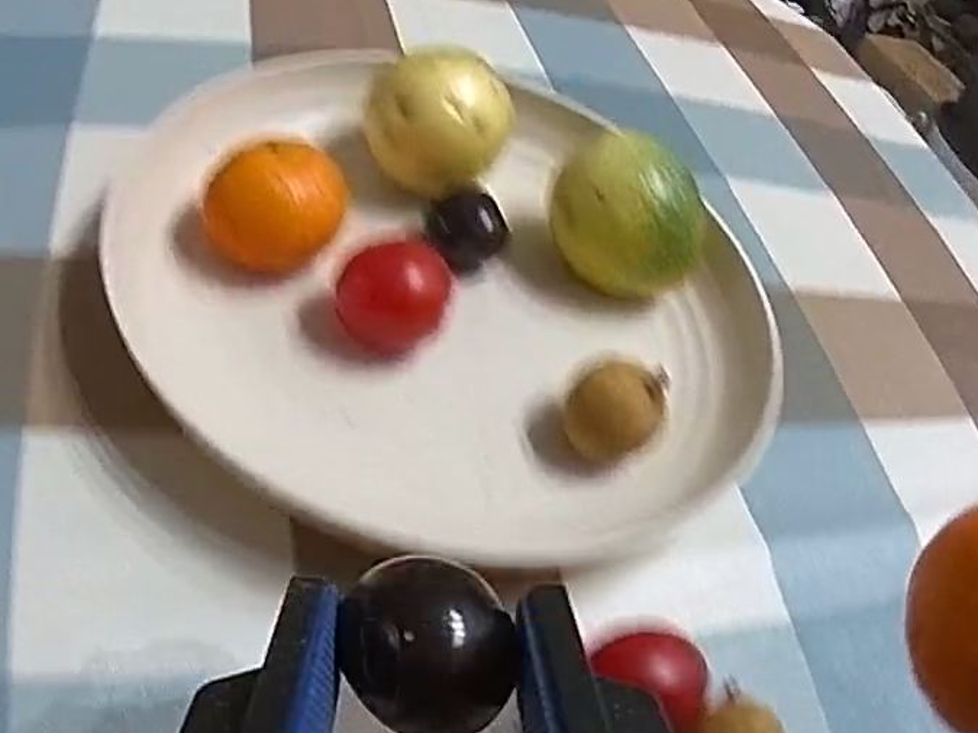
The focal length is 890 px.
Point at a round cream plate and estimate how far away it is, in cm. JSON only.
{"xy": [684, 491], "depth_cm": 22.5}
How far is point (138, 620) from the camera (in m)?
0.186
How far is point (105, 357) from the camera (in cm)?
22.9
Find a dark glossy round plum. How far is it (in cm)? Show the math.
Location: (429, 651)
Edge pixels: (360, 580), (495, 715)
Apparent span = sqrt((495 - 360)^2 + (715 - 580)^2) = 191 px
True span ≈ 2.6 cm
Distance = focal length * true span / apparent span = 890 * 2.6 / 191 = 12.1 cm
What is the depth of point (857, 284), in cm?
34.1
